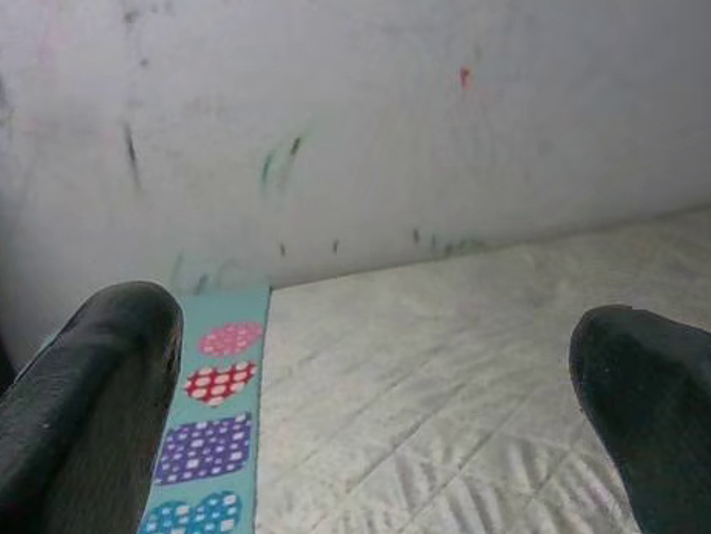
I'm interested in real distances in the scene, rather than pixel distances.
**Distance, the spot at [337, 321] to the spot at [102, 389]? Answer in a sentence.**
The 3D distance between the spot at [337, 321] and the spot at [102, 389] comes to 1081 mm.

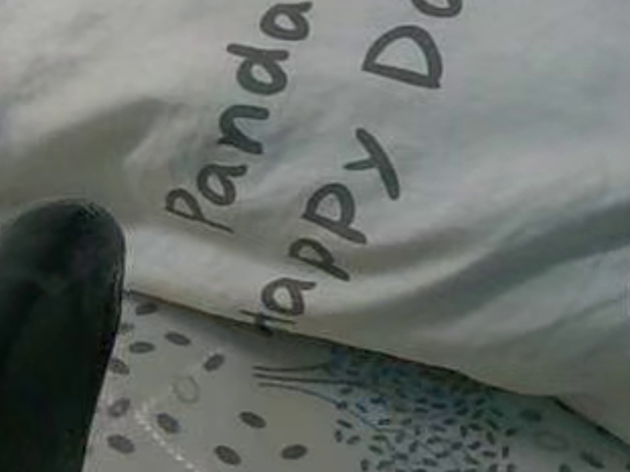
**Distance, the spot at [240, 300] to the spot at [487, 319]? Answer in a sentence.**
The 3D distance between the spot at [240, 300] and the spot at [487, 319] comes to 78 mm.

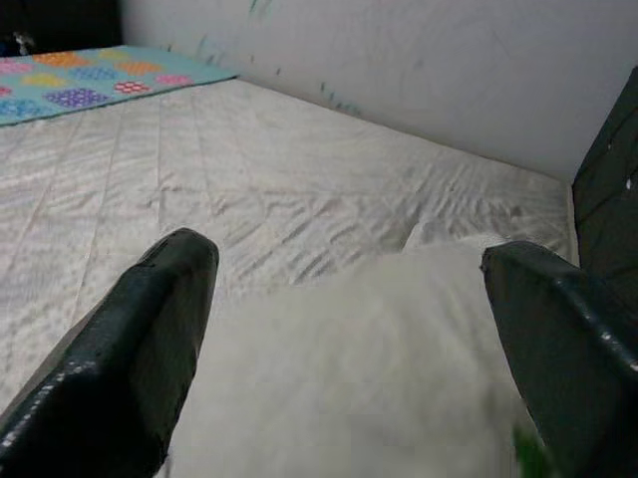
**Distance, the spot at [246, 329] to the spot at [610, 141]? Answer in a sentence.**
The 3D distance between the spot at [246, 329] and the spot at [610, 141] comes to 942 mm.

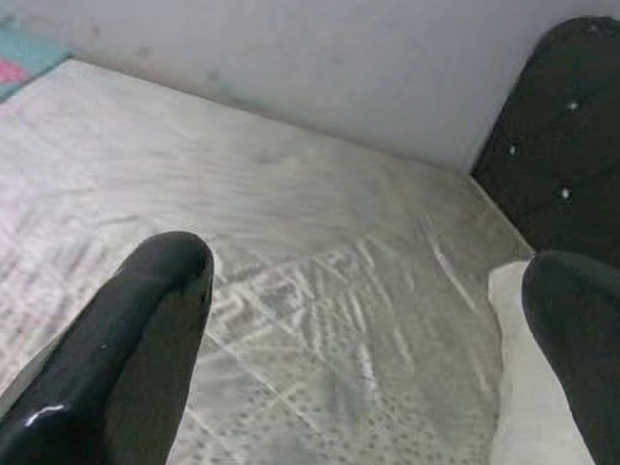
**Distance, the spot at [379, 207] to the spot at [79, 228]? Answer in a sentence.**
The 3D distance between the spot at [379, 207] and the spot at [79, 228] comes to 614 mm.

